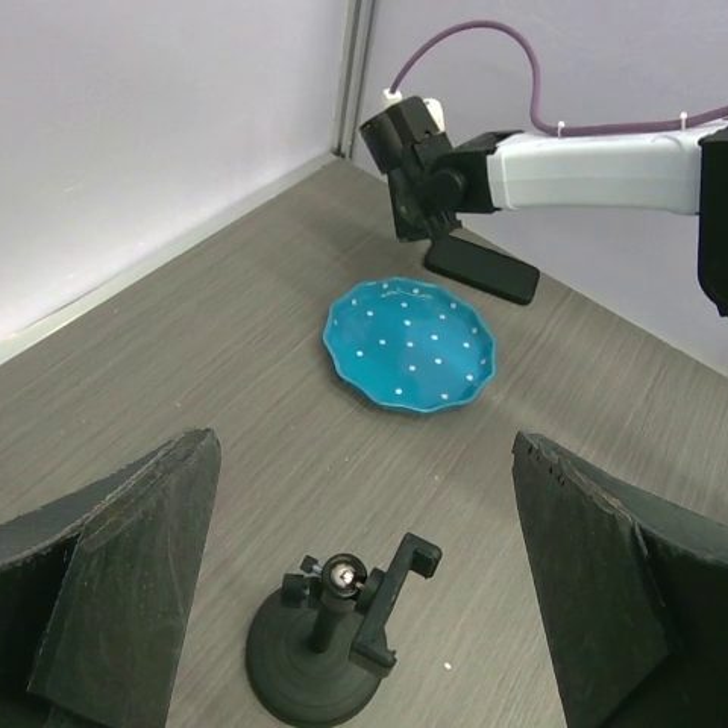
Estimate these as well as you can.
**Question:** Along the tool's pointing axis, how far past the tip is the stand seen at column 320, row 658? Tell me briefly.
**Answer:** Looks like 3.7 centimetres.

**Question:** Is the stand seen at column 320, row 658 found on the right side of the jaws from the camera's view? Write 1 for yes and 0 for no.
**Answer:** 0

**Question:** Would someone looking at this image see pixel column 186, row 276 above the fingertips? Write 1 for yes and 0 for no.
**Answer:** 1.

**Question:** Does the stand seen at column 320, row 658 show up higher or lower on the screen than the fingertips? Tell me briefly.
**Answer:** The stand seen at column 320, row 658 is lower in the picture.

